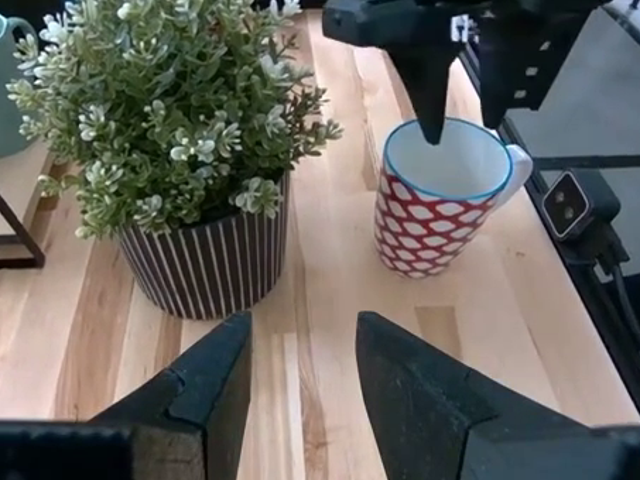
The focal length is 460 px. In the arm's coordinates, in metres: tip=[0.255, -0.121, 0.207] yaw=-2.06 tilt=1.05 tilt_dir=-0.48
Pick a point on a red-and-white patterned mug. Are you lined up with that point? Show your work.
Red-and-white patterned mug: pixel (440, 199)
Going straight down, the gripper lands: below the picture
Offset right in the picture ≈ 0.096 m
Offset up in the picture ≈ 0.155 m
Picture right, in the arm's axes = (cos(yaw), sin(yaw)) = (cos(-2.06), sin(-2.06)) = (-0.470, -0.883)
Picture up, in the arm's axes = (-sin(yaw), cos(yaw)) = (0.883, -0.470)
Move = offset right * picture right + offset up * picture up = 0.096 * (-0.470, -0.883) + 0.155 * (0.883, -0.470) = (0.092, -0.158) m
Goal = tip + move = (0.255, -0.121) + (0.092, -0.158) = (0.347, -0.279) m
Length of the move = sqrt(0.092^2 + (-0.158)^2) = 0.183 m
Lined up (within 0.02 m)? 0.183 >= 0.02, so no
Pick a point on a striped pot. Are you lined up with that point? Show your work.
Striped pot: pixel (202, 263)
Going straight down, the gripper lands: below the picture
Offset right in the picture ≈ -0.056 m
Offset up in the picture ≈ 0.129 m
Picture right, in the arm's axes = (cos(yaw), sin(yaw)) = (cos(-2.06), sin(-2.06)) = (-0.470, -0.883)
Picture up, in the arm's axes = (-sin(yaw), cos(yaw)) = (0.883, -0.470)
Move = offset right * picture right + offset up * picture up = -0.056 * (-0.470, -0.883) + 0.129 * (0.883, -0.470) = (0.140, -0.011) m
Goal = tip + move = (0.255, -0.121) + (0.140, -0.011) = (0.395, -0.132) m
Length of the move = sqrt(0.140^2 + (-0.011)^2) = 0.140 m
Lined up (within 0.02 m)? 0.140 >= 0.02, so no
